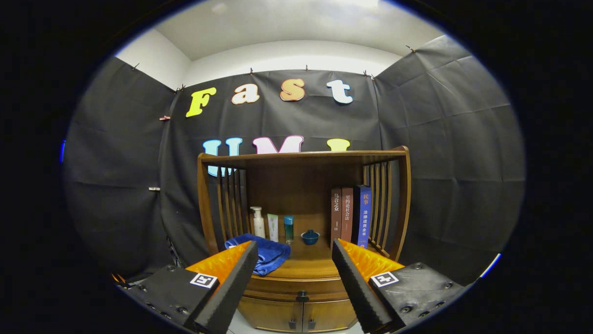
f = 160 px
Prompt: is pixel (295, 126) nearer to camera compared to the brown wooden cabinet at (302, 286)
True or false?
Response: false

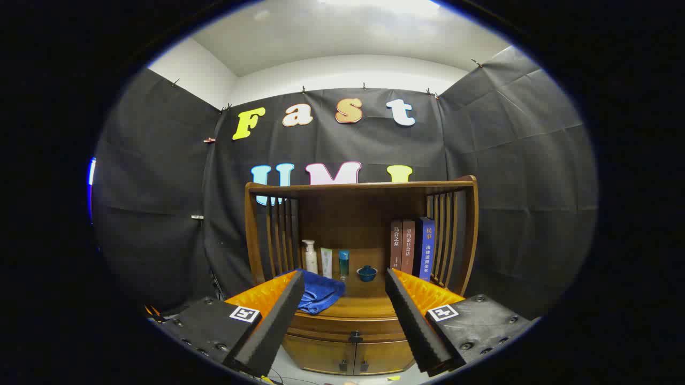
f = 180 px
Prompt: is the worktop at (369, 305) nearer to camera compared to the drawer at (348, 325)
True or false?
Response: false

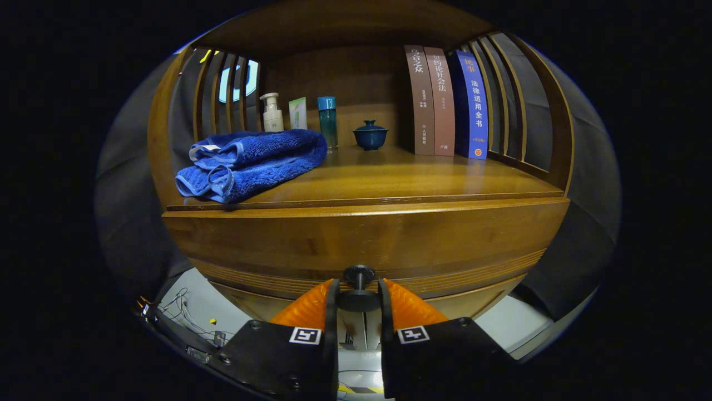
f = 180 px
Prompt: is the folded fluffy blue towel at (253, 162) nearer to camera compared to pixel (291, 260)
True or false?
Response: false

